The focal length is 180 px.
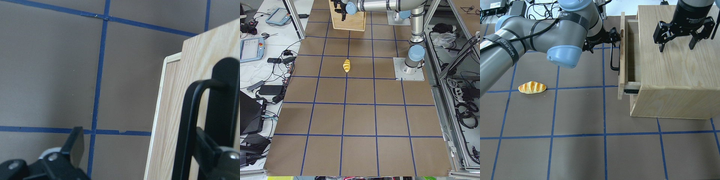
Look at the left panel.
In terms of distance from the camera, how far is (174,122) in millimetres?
286

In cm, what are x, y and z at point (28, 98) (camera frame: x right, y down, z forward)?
(-18.1, 1.8, 33.4)

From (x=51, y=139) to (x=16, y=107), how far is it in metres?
0.088

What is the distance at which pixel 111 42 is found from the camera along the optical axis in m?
0.367

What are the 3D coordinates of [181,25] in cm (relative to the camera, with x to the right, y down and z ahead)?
(13.4, -14.8, 40.2)

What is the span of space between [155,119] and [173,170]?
0.247m

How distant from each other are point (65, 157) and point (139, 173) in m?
0.328

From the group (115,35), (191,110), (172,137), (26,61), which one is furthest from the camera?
(115,35)

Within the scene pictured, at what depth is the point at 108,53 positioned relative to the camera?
36.6cm

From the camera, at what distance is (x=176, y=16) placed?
39.8 cm

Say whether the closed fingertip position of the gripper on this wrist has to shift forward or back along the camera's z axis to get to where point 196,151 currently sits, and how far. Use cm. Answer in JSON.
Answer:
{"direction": "back", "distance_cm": 2.9}

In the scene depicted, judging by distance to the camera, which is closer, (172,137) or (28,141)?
(172,137)

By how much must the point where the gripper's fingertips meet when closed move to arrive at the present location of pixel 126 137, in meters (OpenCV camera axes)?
(-0.004, 0.066, 0.223)

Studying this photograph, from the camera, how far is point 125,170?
0.384 metres

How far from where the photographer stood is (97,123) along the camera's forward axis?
0.367 m

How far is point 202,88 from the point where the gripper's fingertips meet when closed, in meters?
0.068

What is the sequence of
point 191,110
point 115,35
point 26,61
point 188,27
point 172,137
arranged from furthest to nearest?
point 188,27 > point 115,35 > point 26,61 > point 172,137 > point 191,110

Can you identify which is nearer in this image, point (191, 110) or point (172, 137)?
point (191, 110)

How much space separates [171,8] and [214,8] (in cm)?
11.4

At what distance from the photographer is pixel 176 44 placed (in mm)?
400

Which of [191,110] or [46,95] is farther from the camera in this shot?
[46,95]

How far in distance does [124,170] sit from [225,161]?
0.324 meters

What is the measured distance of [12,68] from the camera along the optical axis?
326 millimetres

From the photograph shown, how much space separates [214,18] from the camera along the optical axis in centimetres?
42.2

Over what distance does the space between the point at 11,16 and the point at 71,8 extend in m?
0.110

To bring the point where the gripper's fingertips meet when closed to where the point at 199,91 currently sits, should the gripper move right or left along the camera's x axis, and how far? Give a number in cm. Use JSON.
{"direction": "right", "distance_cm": 4.6}

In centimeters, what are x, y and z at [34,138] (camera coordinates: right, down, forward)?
(-17.1, 9.5, 34.0)
